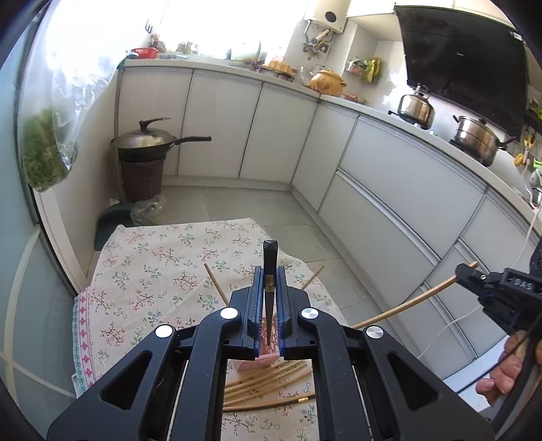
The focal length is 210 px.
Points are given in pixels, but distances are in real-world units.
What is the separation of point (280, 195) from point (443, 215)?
3.646 ft

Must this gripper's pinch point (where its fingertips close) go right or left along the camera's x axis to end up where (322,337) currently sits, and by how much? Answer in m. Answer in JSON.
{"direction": "right", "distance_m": 0.018}

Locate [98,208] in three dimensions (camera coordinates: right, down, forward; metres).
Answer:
(-0.805, -0.064, 0.728)

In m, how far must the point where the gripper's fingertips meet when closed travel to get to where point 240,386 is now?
0.304

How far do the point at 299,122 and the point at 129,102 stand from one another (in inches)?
40.75

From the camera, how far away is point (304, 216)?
136.5cm

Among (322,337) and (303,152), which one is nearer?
(322,337)

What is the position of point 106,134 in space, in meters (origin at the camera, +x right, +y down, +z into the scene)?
(-0.796, -0.422, 0.705)

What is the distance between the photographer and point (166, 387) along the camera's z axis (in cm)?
4.4

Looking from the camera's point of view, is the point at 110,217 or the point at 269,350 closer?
the point at 269,350

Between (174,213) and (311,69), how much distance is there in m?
1.599

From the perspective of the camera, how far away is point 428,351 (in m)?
0.536

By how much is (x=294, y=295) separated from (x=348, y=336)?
0.110ft

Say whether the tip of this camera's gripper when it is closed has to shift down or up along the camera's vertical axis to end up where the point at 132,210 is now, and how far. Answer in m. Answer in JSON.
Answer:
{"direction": "up", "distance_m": 0.082}

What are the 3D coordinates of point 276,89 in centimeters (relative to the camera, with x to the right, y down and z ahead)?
(3.0, -77.5, 105.0)

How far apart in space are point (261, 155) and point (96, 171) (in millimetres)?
983

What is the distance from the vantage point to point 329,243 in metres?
1.199

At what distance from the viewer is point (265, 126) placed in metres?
1.185

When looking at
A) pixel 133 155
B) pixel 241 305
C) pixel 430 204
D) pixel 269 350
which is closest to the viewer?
pixel 241 305

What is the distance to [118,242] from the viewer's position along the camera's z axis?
45.6 centimetres

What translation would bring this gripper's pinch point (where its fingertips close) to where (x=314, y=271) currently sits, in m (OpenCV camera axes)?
(0.208, 0.204, 0.843)

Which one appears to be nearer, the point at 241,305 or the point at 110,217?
the point at 241,305

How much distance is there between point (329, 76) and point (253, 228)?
108.9cm

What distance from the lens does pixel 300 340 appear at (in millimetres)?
67

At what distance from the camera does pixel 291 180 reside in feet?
5.009

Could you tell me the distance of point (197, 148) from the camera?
112.0 centimetres

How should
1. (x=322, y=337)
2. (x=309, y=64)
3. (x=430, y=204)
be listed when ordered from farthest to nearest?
1. (x=309, y=64)
2. (x=430, y=204)
3. (x=322, y=337)
